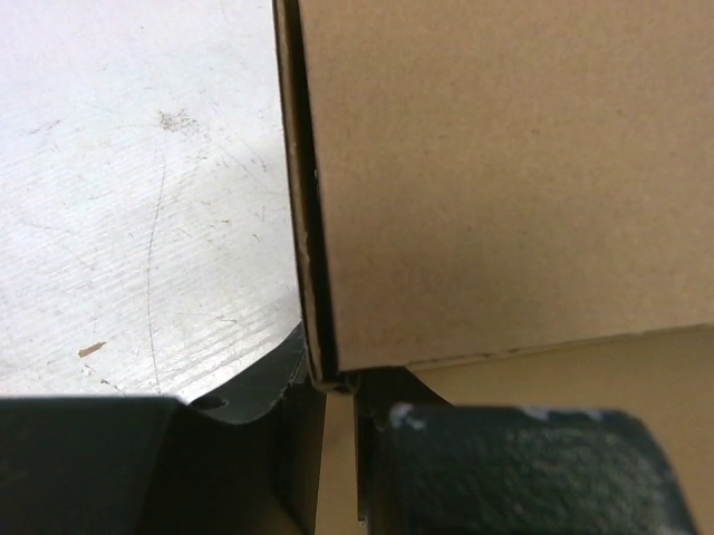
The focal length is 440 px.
Say which is more distant from the camera: the surface at (x=220, y=49) or the paper box at (x=502, y=167). Use a full sentence. Answer: From the camera's viewpoint, the farther of the surface at (x=220, y=49) and the paper box at (x=502, y=167) is the surface at (x=220, y=49).
Which of the surface at (x=277, y=293) and the surface at (x=362, y=101) is at the greater distance from the camera? Use a full sentence. Answer: Seen from the camera, of the surface at (x=277, y=293) and the surface at (x=362, y=101) the further one is the surface at (x=277, y=293).
Which has the lower depth value, the surface at (x=102, y=29) or the surface at (x=200, y=350)? Use a full sentence. Answer: Between the surface at (x=102, y=29) and the surface at (x=200, y=350), the one that comes first in depth is the surface at (x=200, y=350).
distance camera the surface at (x=431, y=328)
Use a full sentence. Answer: In camera coordinates, the surface at (x=431, y=328) has a depth of 7.9 cm.
